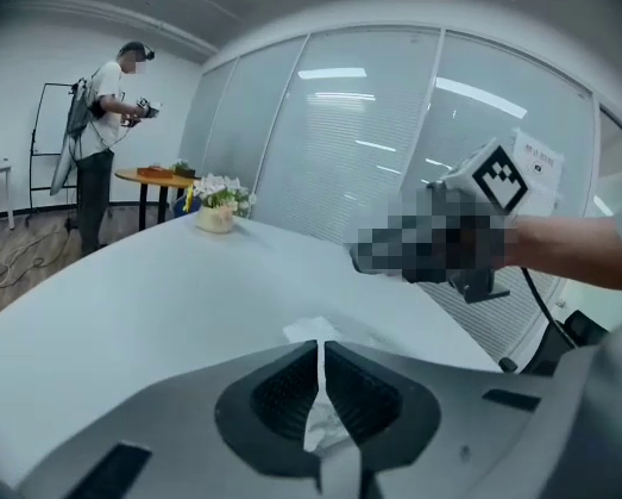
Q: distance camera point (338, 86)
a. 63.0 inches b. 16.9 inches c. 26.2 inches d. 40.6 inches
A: d
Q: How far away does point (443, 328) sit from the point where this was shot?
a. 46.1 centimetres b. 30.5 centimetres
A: a
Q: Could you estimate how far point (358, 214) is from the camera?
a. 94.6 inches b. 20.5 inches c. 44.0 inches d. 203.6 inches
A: c
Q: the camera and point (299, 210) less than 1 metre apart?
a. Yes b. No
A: b
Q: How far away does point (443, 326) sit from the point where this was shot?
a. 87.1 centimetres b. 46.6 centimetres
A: b
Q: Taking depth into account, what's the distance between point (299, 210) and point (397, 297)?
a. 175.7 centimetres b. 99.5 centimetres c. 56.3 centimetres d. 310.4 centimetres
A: b
